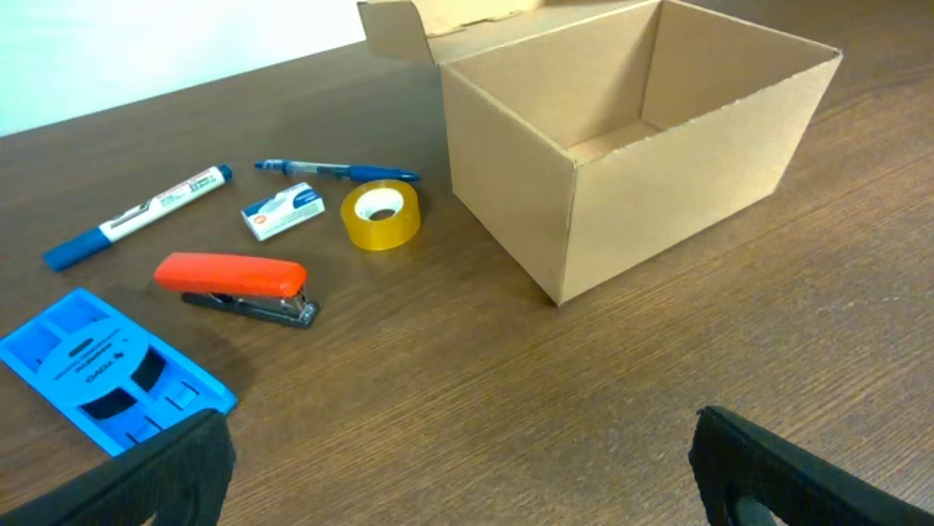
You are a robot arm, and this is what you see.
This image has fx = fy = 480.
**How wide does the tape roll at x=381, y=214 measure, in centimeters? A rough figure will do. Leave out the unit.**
5

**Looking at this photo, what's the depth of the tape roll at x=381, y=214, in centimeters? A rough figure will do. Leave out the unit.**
33

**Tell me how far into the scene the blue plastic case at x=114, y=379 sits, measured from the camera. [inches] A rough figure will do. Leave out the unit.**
9

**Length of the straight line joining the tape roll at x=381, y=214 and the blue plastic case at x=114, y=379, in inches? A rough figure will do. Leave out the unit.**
7

